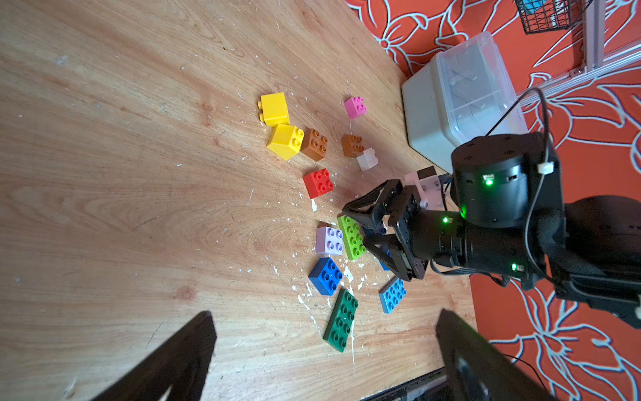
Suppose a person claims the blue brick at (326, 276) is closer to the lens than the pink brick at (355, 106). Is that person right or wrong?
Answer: right
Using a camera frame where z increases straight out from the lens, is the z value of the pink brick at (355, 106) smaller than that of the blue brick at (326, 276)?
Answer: no
